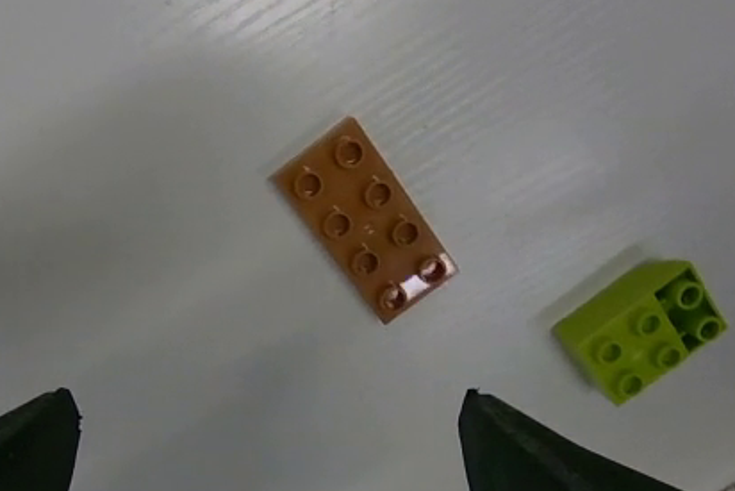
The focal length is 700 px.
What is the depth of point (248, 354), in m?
0.25
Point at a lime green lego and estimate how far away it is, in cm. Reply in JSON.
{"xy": [639, 331], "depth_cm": 23.6}
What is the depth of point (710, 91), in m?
0.23
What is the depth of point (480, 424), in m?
0.13
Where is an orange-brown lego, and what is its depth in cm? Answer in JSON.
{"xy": [363, 218], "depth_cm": 22.7}
